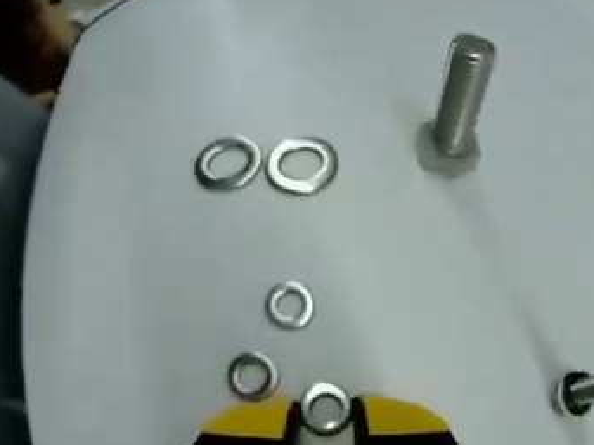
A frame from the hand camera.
gripper aperture needed for the small silver washer @ (x=309, y=186)?
34 millimetres wide.
What's the range from the camera to the small silver washer @ (x=309, y=186)?
It's 171 millimetres away.
